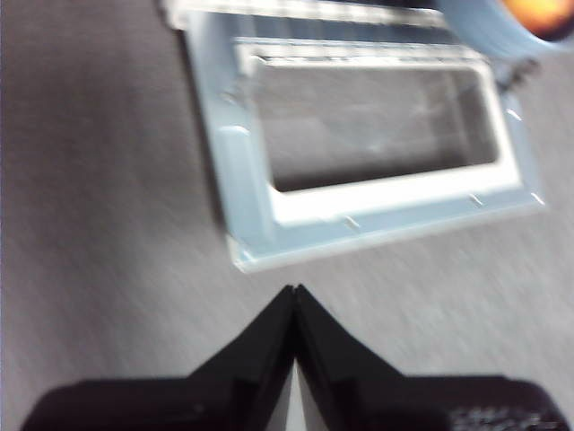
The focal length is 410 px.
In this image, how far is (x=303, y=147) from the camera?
0.321m

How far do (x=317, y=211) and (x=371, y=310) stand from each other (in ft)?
0.348

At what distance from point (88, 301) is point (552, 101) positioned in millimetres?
498

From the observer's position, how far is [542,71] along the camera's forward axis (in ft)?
1.507

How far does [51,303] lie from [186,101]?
0.508 feet

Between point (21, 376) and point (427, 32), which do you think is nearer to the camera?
point (21, 376)

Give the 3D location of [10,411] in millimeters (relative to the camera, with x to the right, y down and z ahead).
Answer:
(-154, 107, 220)

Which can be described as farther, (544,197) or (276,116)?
(544,197)

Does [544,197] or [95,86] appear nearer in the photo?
[95,86]

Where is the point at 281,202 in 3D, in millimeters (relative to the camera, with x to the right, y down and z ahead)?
(-8, -9, 259)

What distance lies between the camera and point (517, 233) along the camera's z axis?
0.405 m

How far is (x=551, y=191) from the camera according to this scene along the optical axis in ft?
1.428

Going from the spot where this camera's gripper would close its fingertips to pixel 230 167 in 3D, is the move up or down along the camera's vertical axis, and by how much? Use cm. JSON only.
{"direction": "up", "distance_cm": 5.9}

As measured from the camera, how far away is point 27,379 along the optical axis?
22.6 cm

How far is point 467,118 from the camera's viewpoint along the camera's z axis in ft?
1.313

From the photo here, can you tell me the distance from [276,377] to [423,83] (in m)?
0.357

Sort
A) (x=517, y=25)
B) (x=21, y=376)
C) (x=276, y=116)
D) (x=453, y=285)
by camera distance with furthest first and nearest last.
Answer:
(x=453, y=285)
(x=276, y=116)
(x=517, y=25)
(x=21, y=376)

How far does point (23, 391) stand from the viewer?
0.225m

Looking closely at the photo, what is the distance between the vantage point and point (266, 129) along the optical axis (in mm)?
311

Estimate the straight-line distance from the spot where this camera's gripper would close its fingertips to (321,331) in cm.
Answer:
2.6

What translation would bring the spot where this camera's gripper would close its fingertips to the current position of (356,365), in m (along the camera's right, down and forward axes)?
(0.012, 0.000, -0.041)

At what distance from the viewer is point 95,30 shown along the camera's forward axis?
27.0cm

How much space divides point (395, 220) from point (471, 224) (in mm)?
128

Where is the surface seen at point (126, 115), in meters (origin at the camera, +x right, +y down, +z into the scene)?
(-0.110, -0.067, 0.270)

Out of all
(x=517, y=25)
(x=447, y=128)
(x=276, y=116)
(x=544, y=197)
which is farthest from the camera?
(x=544, y=197)

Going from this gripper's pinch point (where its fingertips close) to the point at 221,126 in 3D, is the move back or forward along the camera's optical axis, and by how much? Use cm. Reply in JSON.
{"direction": "forward", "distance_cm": 12.7}

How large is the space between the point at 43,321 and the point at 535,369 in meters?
0.411
